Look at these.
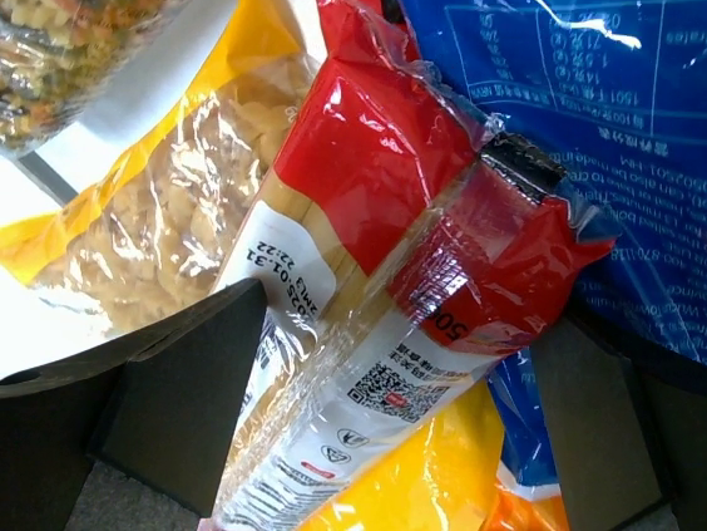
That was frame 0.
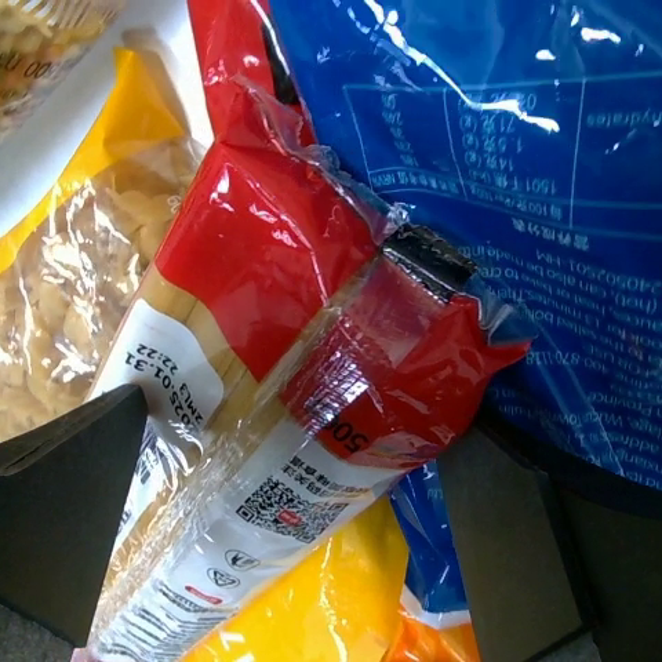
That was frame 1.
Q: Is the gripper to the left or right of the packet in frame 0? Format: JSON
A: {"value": "right"}
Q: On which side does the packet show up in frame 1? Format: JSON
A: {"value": "left"}
